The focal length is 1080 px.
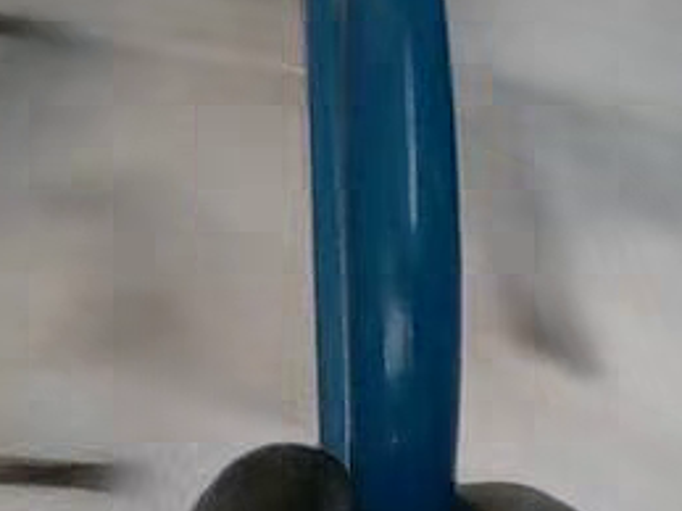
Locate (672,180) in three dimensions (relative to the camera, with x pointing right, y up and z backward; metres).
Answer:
(0.259, 0.056, -0.867)

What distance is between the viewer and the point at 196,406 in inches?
33.37

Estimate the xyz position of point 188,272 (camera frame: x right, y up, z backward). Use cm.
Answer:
(-13.0, -1.7, -91.4)

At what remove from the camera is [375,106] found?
87 millimetres

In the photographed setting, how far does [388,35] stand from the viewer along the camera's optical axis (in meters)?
0.088

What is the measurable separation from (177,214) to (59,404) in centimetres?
19.5

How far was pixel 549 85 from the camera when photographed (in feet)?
3.047

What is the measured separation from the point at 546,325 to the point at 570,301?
2.6 cm

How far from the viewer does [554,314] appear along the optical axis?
83.6 cm

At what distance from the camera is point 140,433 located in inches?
33.33

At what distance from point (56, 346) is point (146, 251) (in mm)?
113

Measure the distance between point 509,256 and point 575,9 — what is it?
0.240 meters

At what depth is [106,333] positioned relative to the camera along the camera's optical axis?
904 mm

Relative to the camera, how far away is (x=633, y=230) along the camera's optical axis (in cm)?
85.5

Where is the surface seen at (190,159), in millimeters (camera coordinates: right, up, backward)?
(-135, 83, -974)

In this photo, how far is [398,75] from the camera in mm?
87
